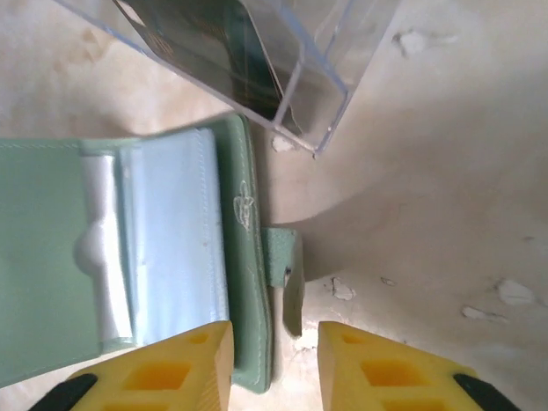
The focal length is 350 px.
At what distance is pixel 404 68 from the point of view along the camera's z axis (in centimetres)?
9.9

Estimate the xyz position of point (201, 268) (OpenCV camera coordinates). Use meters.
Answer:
(-0.028, 0.025, 0.134)

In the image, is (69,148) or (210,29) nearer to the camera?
(210,29)

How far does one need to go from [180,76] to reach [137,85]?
3.1 centimetres

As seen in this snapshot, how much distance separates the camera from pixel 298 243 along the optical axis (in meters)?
0.118

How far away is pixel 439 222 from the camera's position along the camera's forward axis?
3.80 inches

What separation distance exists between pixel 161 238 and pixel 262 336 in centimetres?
5.9

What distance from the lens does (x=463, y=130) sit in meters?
0.092

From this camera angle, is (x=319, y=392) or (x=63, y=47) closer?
(x=319, y=392)

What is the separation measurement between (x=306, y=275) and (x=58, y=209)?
0.372ft

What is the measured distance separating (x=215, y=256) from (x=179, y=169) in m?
0.038

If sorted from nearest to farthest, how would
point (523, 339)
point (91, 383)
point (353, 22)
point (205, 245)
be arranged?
point (91, 383) < point (523, 339) < point (353, 22) < point (205, 245)

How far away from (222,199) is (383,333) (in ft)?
0.240

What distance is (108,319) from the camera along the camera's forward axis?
16.6 cm

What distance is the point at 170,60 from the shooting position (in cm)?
13.3

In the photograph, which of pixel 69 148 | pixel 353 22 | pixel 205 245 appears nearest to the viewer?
pixel 353 22

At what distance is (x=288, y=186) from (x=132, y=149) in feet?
0.255

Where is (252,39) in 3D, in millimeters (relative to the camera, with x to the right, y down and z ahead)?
(-5, -38, 80)

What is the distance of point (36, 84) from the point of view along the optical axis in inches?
8.95

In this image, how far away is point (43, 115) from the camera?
0.224 m

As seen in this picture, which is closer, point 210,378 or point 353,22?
point 210,378

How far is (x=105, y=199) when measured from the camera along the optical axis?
162 millimetres

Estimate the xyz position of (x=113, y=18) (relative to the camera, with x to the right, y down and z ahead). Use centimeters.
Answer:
(-8.2, -9.5, 17.5)
